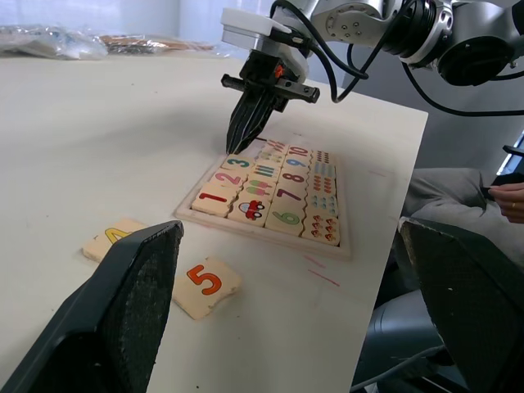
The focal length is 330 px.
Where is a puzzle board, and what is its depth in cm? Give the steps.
Location: (277, 194)
Endpoints: (204, 174), (345, 210)
Apparent size = √((345 − 204)² + (210 − 174)²) = 146 px
Real size ≈ 12.6 cm
Distance from the camera = focal length × real size / apparent size = 330 × 12.6 / 146 = 28.5 cm
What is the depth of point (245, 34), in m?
0.27
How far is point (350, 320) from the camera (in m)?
0.18
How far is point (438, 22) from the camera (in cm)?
31.4
